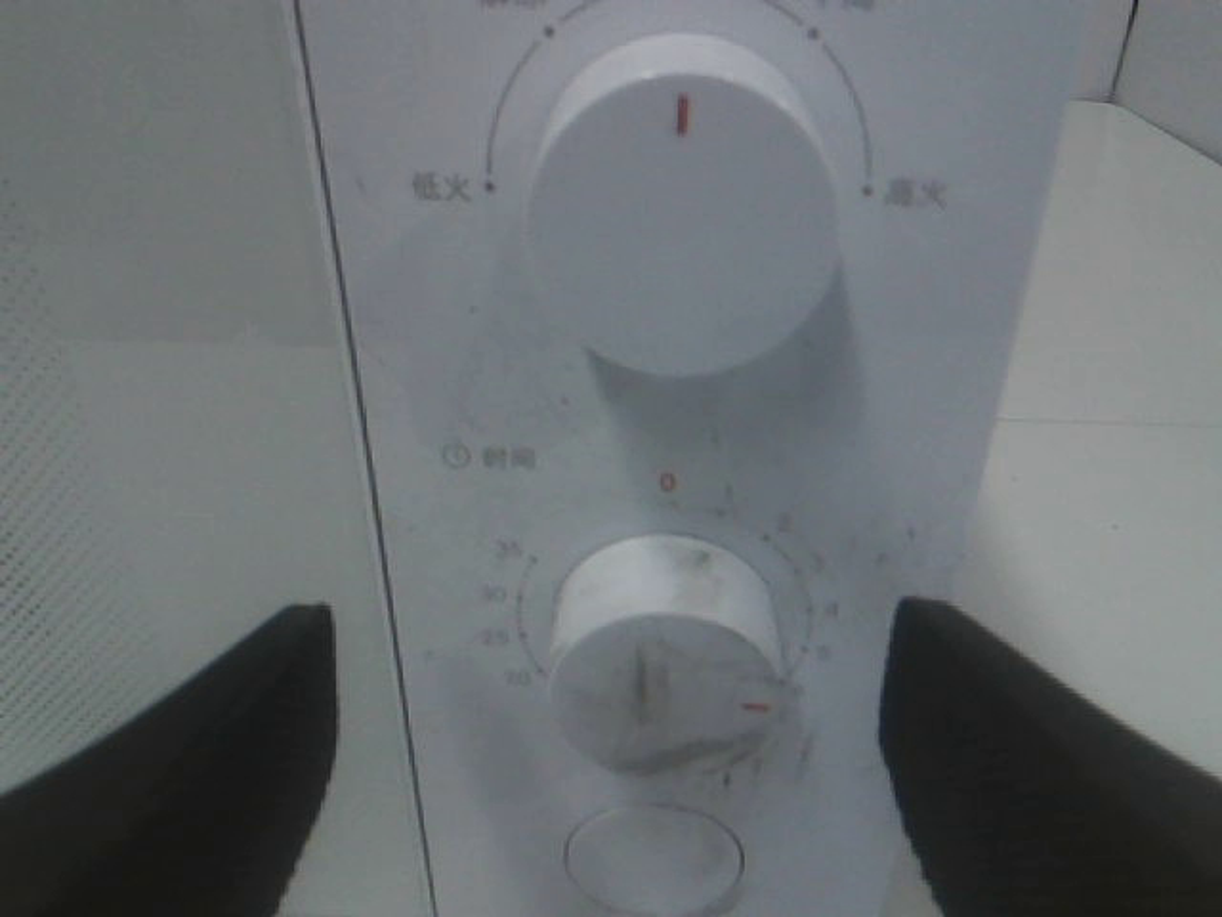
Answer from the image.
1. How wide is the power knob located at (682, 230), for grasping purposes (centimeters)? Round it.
3 cm
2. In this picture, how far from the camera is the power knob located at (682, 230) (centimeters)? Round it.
Depth: 11 cm.
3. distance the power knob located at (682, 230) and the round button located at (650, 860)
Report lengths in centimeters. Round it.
The distance is about 14 cm.
